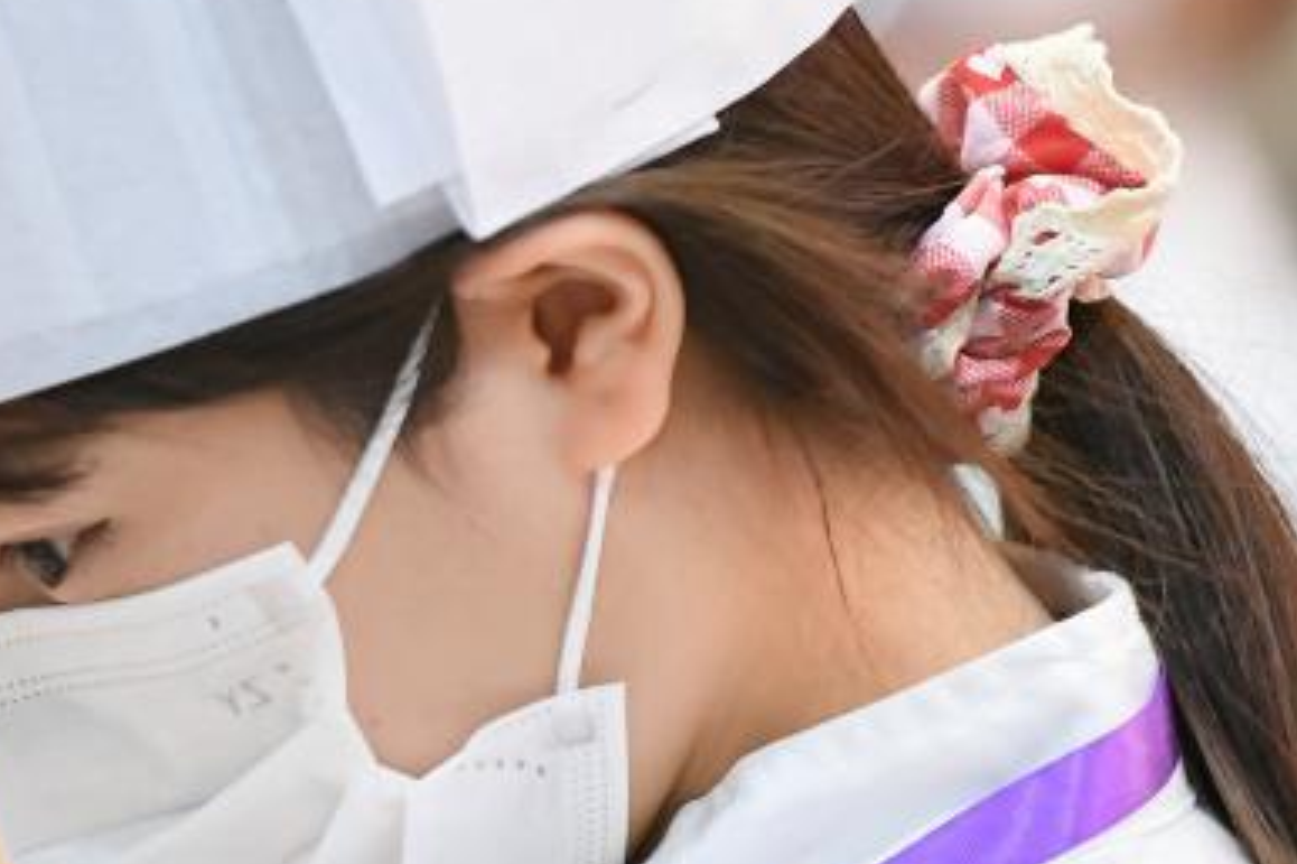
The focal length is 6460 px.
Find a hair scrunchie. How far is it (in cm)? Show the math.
Location: (1036, 213)
Edges: (979, 425), (1083, 25)
Apparent span = sqrt((1083 - 979)^2 + (425 - 25)^2) = 413 px
Actual span: about 8.0 cm
Depth = focal length * actual span / apparent span = 6460 * 8.0 / 413 = 125.1 cm
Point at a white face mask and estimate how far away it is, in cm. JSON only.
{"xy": [287, 781], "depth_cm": 123.8}
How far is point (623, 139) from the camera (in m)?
1.20
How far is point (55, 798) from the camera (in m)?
1.26
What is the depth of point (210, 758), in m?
1.25
